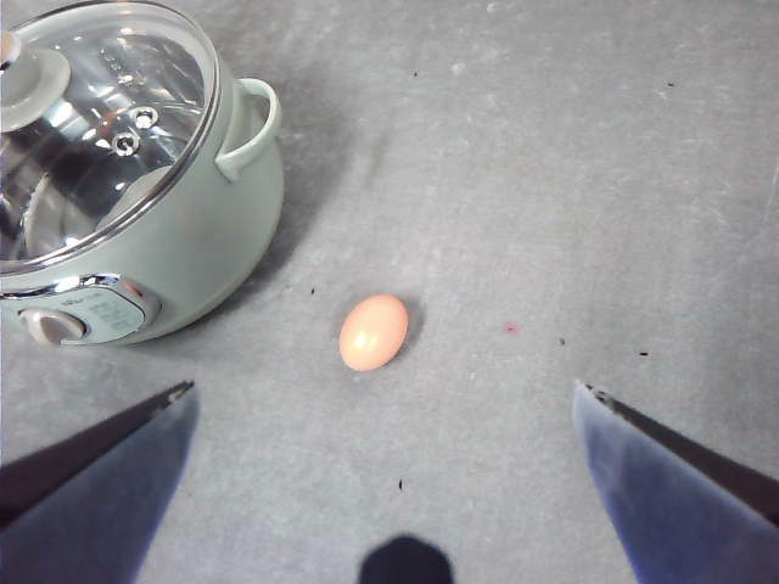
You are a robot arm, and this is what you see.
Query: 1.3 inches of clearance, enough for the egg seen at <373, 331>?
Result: No.
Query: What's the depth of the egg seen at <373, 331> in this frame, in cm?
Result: About 37.6 centimeters.
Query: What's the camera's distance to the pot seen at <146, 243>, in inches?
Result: About 13.5 inches.
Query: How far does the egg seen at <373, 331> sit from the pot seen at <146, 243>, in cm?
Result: 15.4 centimeters or so.
